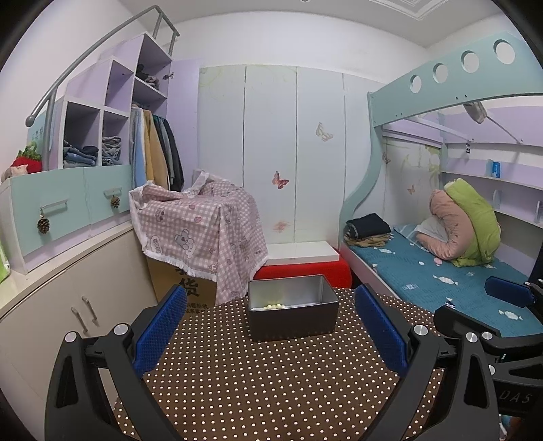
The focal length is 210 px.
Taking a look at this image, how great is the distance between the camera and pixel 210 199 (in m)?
0.999

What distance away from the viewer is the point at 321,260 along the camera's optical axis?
143.0 centimetres

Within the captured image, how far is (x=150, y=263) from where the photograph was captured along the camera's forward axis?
3.044 feet

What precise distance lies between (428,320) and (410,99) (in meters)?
1.276

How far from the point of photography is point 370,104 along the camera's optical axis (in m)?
1.416

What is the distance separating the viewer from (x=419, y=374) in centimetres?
4.2

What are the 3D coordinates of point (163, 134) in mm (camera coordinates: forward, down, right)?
(1154, -613, -718)

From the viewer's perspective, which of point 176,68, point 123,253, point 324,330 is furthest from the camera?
point 176,68

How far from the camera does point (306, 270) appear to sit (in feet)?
4.559

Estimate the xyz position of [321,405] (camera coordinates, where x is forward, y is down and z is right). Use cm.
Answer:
(18.6, 22.1, 6.1)

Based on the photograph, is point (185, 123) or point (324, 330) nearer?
point (324, 330)

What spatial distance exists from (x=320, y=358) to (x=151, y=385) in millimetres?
254

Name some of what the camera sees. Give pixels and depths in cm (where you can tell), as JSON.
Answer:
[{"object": "white wardrobe", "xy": [271, 153], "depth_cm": 152.9}, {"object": "red stool", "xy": [304, 271]}, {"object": "bunk bed", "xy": [441, 272], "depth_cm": 96.5}, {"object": "pink checked cloth", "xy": [200, 230], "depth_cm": 83.7}, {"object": "dark tin box", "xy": [294, 310], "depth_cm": 29.7}, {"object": "round worktop", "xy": [271, 373], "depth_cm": 24.5}]

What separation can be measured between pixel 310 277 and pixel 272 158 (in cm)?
130.8

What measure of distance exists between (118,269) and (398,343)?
95.2 centimetres

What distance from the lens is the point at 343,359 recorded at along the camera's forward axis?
259 millimetres

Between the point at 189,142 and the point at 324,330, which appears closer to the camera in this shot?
the point at 324,330

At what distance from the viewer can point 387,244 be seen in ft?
4.778
